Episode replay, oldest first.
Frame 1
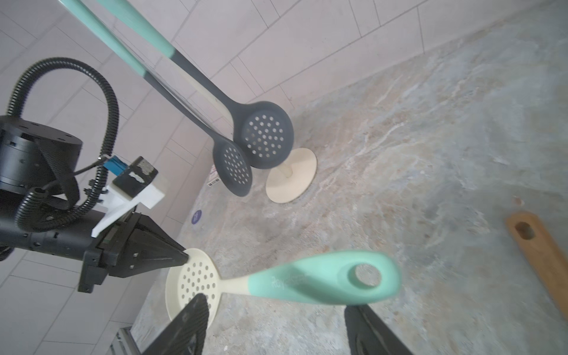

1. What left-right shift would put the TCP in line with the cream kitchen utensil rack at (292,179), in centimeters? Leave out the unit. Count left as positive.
-3.6
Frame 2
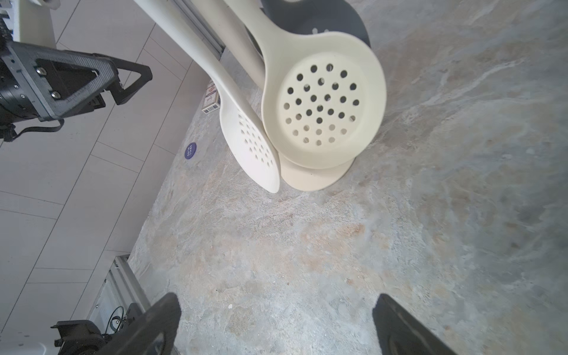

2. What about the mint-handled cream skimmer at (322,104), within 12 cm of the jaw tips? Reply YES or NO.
NO.
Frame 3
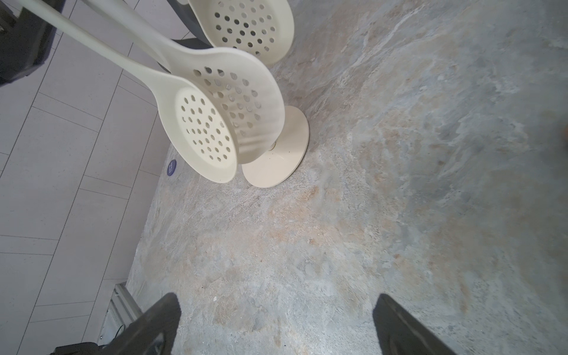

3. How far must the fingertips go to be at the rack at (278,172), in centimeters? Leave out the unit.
24.3
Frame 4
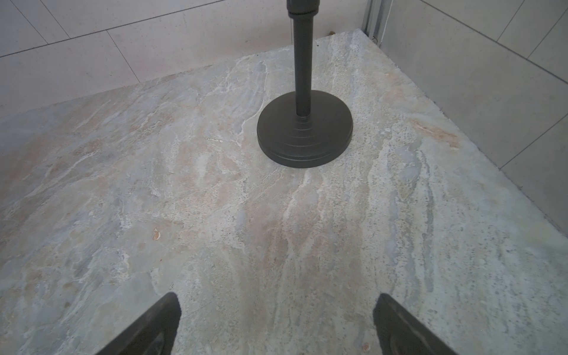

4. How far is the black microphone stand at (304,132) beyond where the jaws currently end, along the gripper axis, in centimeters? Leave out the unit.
16.3
